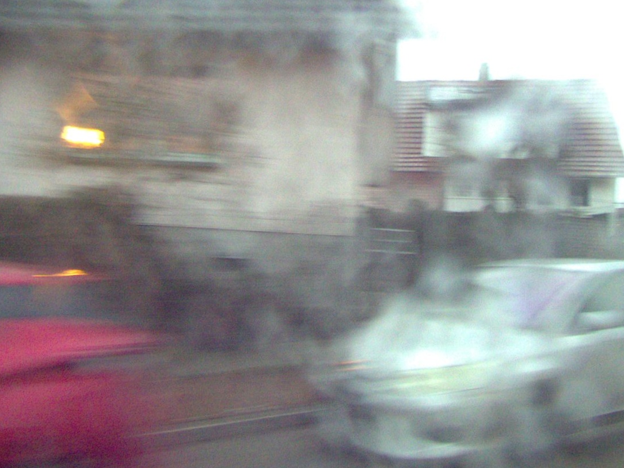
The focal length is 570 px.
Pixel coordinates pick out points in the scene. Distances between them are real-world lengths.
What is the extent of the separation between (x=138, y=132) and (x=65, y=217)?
139 centimetres

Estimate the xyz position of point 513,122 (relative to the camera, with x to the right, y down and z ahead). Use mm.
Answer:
(4164, -2218, 11792)

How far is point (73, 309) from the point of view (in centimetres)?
265

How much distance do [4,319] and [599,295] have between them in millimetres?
3995

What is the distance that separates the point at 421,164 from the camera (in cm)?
2345

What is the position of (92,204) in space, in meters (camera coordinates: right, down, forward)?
(-2.28, -0.30, 5.90)

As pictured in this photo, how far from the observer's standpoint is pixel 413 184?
23753mm

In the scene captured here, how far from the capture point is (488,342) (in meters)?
3.90

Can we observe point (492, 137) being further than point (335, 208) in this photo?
Yes

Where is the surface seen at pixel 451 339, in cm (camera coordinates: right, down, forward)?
(98, 72, 398)

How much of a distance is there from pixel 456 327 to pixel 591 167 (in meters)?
20.7

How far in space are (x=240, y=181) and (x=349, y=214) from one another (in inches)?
62.5

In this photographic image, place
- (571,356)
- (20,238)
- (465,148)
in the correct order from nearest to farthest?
1. (571,356)
2. (20,238)
3. (465,148)

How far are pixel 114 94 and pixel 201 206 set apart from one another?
2721mm

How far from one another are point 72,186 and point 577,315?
557 cm

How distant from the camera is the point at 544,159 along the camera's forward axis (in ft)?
40.6

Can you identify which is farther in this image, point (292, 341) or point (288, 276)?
point (288, 276)

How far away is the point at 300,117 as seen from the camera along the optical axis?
7.96 metres

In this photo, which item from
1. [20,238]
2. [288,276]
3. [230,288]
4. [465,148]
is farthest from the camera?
[465,148]

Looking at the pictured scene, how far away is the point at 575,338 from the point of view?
13.6 ft

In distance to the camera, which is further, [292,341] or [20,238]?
[292,341]

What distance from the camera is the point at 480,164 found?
12849 millimetres

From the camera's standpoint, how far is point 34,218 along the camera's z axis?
5.55 meters
